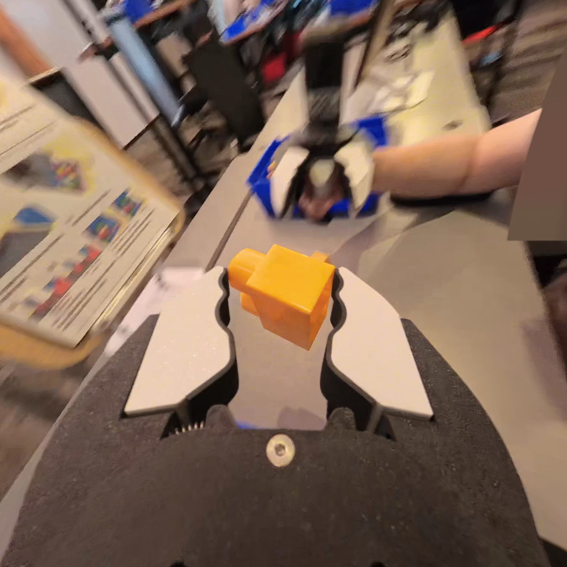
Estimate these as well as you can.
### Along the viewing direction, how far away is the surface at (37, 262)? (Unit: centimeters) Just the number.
32.4

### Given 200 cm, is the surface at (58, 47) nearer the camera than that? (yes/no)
no

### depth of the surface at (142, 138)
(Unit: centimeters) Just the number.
469.2

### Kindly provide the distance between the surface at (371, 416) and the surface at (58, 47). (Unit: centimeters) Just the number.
598.4

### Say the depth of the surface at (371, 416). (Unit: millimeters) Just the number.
64

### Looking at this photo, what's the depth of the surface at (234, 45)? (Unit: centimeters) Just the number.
347.9

